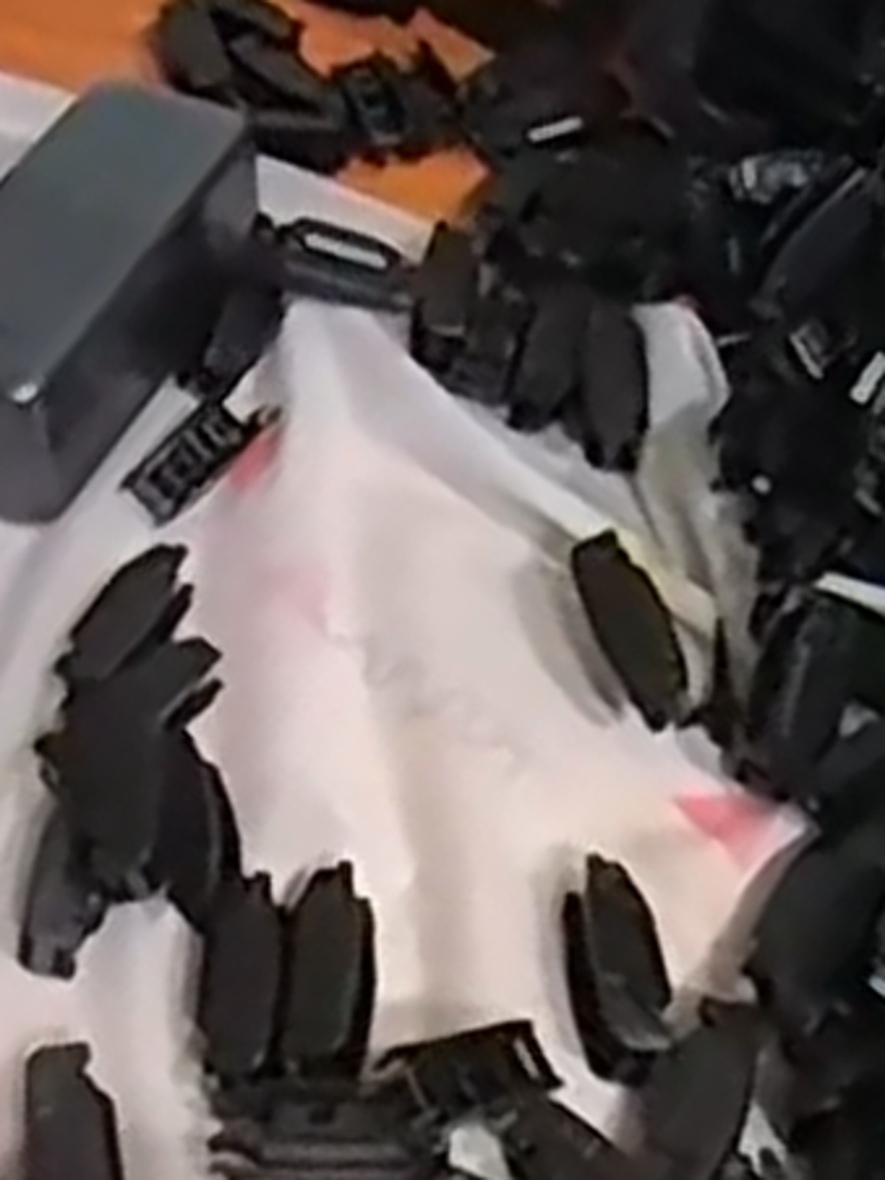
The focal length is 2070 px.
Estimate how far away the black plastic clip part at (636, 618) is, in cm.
51.5
